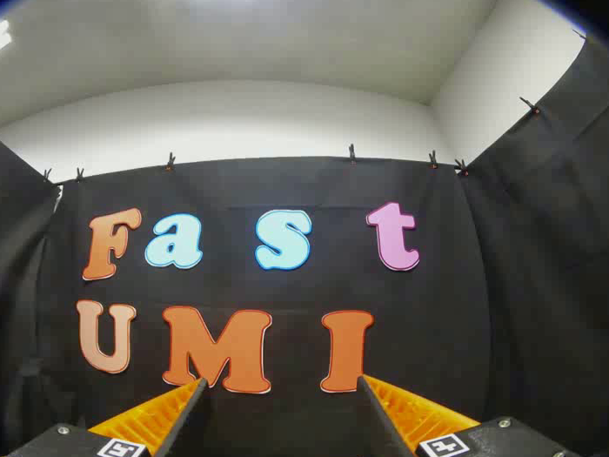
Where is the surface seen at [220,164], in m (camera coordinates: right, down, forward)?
(-0.342, -0.312, 1.132)

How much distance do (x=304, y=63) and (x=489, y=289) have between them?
2288mm

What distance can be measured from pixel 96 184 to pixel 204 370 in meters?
1.101

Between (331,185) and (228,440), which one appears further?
(331,185)

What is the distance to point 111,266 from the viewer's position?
36.10 inches

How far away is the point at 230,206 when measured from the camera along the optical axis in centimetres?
102.6

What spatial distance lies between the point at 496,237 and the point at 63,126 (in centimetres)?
319.4

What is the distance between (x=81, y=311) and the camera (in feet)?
2.727

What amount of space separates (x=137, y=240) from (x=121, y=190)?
33.0 cm

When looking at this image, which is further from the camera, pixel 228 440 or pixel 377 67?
pixel 377 67

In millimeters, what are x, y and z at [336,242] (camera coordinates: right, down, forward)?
(108, 52, 960)

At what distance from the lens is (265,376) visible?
0.748 metres

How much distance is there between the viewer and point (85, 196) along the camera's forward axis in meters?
1.075

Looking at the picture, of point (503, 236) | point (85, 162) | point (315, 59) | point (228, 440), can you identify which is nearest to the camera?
point (228, 440)

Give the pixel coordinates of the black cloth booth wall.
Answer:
(543, 287)

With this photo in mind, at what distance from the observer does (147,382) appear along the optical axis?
724 mm

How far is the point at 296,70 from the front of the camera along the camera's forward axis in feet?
6.961

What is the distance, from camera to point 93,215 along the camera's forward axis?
1.023 m
